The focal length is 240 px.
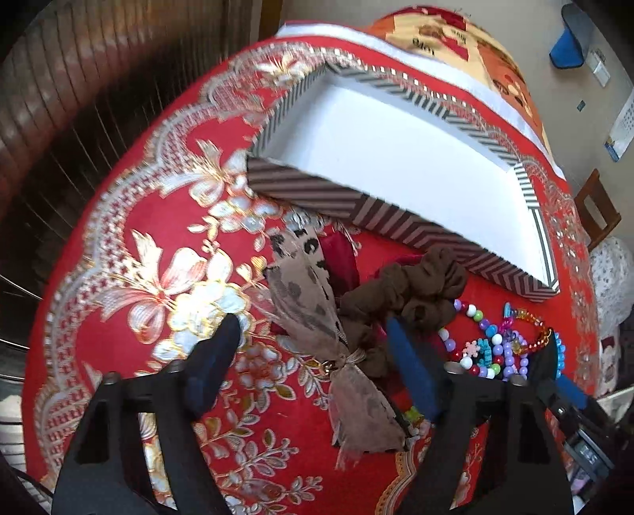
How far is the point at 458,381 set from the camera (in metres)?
0.063

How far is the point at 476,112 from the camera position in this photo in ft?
0.939

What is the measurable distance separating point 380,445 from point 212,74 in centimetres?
41.9

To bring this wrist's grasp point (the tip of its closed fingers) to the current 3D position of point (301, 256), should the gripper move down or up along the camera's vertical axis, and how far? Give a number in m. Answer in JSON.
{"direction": "up", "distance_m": 0.036}

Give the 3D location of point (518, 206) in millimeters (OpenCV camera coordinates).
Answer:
(289, -74, 249)

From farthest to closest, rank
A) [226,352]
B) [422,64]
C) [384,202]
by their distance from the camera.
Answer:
[422,64], [384,202], [226,352]

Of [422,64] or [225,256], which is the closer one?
[225,256]

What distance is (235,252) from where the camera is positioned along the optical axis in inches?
6.06

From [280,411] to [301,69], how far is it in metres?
0.385

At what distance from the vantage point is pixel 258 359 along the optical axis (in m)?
0.130

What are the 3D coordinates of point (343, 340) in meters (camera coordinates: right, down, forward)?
(0.014, 0.038, 0.111)

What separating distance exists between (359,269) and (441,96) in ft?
1.093

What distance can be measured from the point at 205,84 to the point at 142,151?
0.448ft

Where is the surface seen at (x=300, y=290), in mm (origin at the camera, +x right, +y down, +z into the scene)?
(-6, 14, 109)

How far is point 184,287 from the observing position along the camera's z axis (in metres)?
0.137

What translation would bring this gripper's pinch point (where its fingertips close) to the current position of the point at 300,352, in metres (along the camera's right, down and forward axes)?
(-0.007, 0.020, 0.005)

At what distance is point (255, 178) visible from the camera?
0.158 meters

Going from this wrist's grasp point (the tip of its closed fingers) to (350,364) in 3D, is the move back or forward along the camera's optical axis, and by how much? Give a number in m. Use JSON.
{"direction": "back", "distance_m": 0.022}

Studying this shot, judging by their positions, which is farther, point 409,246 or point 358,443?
point 409,246

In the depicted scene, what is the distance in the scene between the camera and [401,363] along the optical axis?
0.090 meters

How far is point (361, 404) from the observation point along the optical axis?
102mm

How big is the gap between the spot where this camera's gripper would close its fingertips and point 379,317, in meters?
0.036

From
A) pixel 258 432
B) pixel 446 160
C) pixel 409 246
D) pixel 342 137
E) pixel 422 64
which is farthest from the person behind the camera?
pixel 422 64

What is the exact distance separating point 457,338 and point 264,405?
0.145 metres

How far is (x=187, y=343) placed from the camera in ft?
0.408

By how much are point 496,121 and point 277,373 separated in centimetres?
49.9

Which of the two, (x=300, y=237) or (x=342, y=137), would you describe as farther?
(x=342, y=137)
